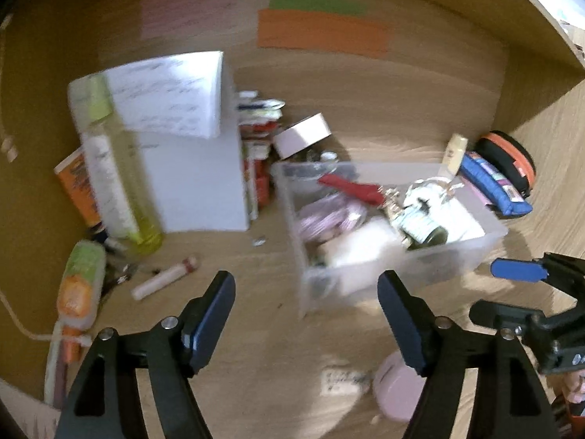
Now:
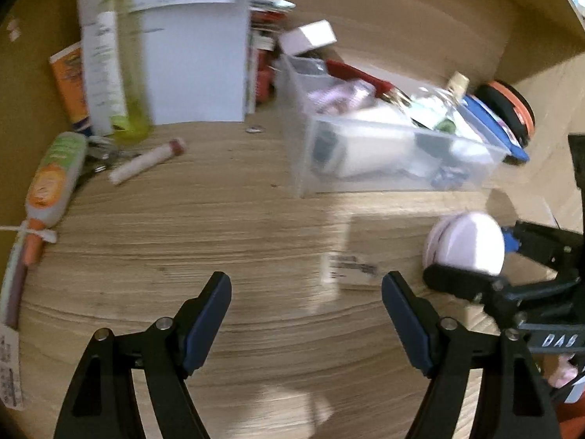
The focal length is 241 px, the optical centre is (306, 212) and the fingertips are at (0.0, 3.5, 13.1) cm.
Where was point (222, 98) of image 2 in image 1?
[225, 209]
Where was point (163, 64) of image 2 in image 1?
[164, 180]
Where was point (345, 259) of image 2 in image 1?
[342, 374]
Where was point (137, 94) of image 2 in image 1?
[144, 208]
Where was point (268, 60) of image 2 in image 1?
[265, 165]
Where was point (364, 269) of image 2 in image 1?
[358, 380]
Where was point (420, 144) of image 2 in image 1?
[412, 257]
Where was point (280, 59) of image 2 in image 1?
[276, 169]
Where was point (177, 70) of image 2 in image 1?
[179, 186]
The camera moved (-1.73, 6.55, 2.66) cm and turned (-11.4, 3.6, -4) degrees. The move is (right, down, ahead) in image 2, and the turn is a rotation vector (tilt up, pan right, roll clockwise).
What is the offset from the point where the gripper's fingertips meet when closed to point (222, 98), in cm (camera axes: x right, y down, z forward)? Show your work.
Match in image 1: (225, 209)
Lens distortion: too large to triangulate
Estimated depth ≈ 23.7 cm
Right of the camera ≈ -9.5 cm
Down from the camera ≈ -12.8 cm
Offset = (right, down, depth) − fingertips = (-9.5, -12.8, 23.7) − (0.0, 3.5, 13.1) = (-9.5, -16.3, 10.6) cm
Between the fingers? no
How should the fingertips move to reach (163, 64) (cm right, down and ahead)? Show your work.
Match in image 1: (164, 180)
Lens distortion: too large to triangulate
Estimated depth ≈ 18.8 cm
Right of the camera ≈ -15.5 cm
Down from the camera ≈ -15.9 cm
Offset = (right, down, depth) − fingertips = (-15.5, -15.9, 18.8) − (0.0, 3.5, 13.1) = (-15.5, -19.4, 5.7) cm
Between the fingers? no
